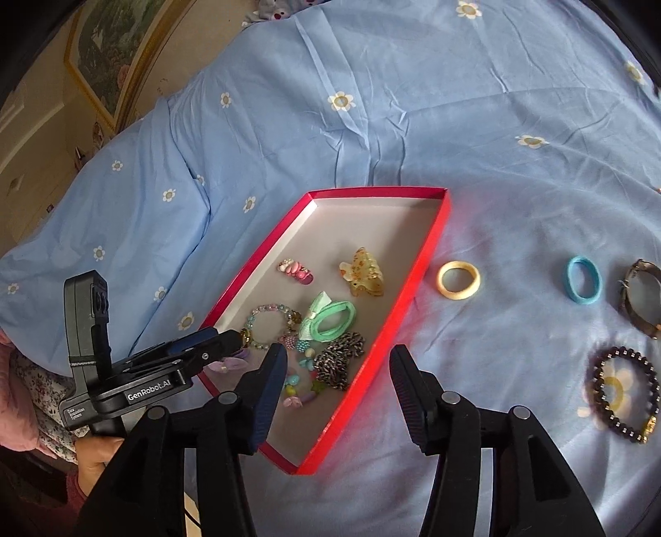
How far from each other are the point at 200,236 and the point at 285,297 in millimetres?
561

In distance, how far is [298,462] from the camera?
156 millimetres

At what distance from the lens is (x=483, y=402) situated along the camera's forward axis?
0.404 feet

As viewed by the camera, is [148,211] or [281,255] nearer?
[281,255]

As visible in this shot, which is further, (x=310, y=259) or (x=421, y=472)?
(x=310, y=259)

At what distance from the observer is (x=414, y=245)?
240 mm

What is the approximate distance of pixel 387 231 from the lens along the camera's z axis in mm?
273

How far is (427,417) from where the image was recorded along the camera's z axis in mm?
68

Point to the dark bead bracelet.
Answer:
(624,393)

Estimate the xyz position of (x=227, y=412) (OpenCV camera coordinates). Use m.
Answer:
(-0.035, 0.042, 0.069)

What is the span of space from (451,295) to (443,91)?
0.36 m

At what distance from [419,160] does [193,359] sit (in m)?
0.35

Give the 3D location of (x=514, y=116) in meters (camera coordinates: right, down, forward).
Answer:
(0.265, -0.247, 0.245)

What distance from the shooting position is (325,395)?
188 millimetres

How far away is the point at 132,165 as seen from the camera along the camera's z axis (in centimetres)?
60.2

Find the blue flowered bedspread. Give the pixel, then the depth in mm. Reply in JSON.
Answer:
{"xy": [413, 124], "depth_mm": 350}

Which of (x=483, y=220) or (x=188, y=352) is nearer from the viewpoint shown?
(x=188, y=352)

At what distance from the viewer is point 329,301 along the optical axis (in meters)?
0.23

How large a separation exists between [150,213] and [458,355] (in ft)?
2.85
